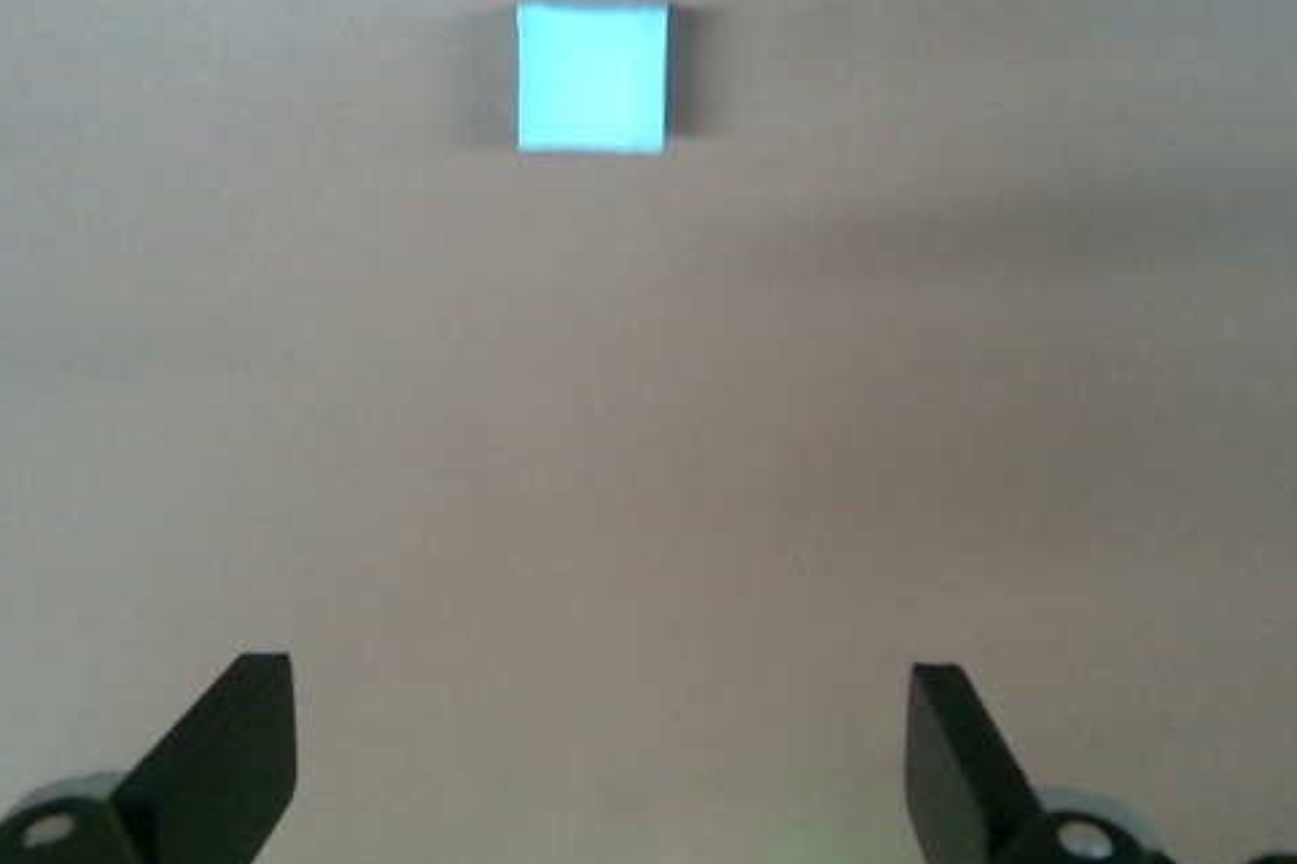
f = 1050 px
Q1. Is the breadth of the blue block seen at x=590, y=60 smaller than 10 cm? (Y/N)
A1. Y

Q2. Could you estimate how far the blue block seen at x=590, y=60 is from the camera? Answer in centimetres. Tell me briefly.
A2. That's 43.3 cm.

